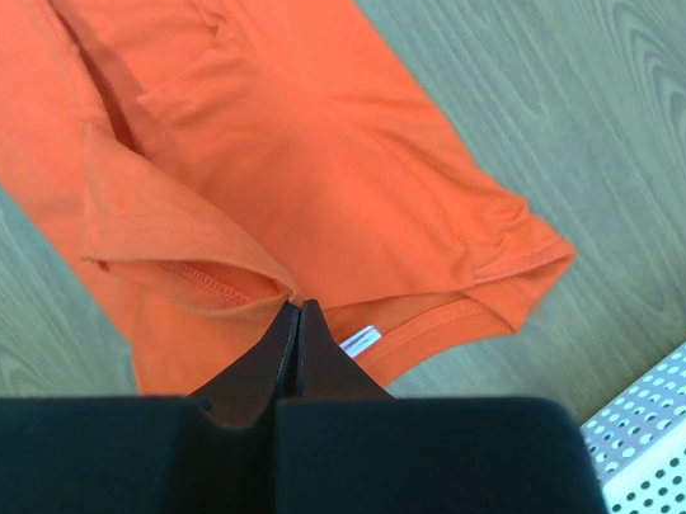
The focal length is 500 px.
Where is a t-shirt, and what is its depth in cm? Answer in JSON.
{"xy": [188, 107], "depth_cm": 30.4}
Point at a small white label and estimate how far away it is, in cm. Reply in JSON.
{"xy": [370, 335], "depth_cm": 31.5}
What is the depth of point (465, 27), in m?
0.310
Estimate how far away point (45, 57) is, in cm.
30.2
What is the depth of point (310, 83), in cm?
30.4
